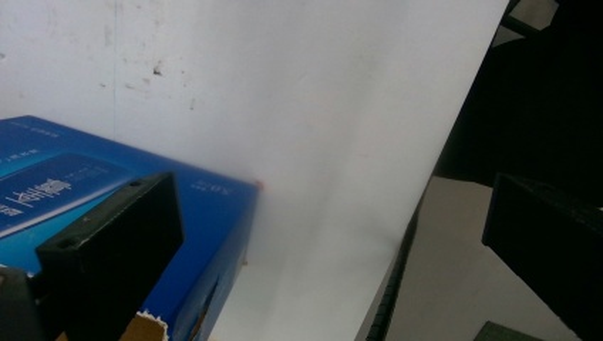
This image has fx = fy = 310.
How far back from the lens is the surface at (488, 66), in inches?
Roughly 15.8 inches.
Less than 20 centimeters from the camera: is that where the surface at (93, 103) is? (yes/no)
no
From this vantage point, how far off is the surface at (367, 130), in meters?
I'd estimate 0.265 meters.
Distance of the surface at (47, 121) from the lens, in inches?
11.9 inches.
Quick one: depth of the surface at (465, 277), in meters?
About 1.036 meters.
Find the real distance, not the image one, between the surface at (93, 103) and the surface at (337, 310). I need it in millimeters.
It's about 326 millimeters.
